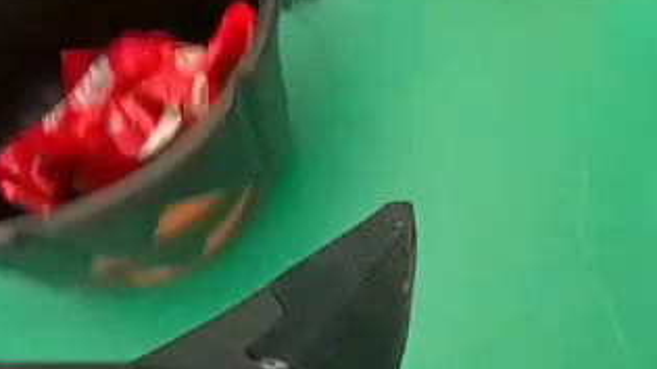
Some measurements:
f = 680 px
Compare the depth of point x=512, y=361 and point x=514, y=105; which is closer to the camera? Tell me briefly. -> Point x=512, y=361 is nearer the lens.
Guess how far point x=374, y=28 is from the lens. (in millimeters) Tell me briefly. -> Close to 401 millimetres.
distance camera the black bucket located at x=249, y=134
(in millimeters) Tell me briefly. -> Approximately 268 millimetres.
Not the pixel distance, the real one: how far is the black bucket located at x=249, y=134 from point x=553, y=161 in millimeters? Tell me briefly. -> About 177 millimetres, straight-line.
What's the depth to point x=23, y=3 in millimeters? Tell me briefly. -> Close to 354 millimetres.
